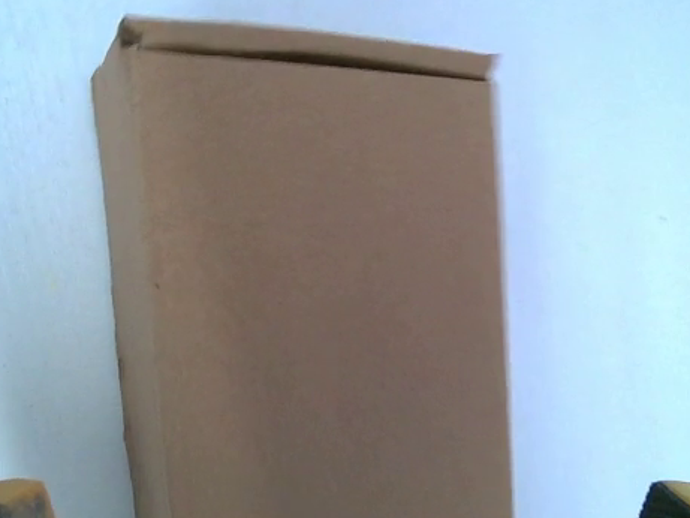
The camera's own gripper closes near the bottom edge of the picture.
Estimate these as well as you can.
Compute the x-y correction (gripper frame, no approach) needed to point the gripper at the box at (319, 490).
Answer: 0.006 meters left; 0.030 meters down
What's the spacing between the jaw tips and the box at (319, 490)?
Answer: roughly 0.047 meters
